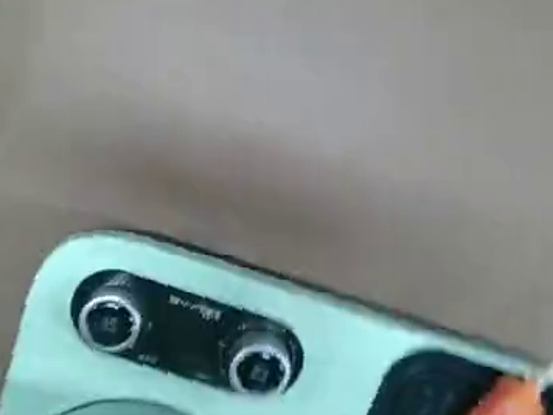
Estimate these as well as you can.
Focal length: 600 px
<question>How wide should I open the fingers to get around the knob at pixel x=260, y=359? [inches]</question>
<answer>1.3 in</answer>
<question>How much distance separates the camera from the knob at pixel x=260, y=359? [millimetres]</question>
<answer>320 mm</answer>
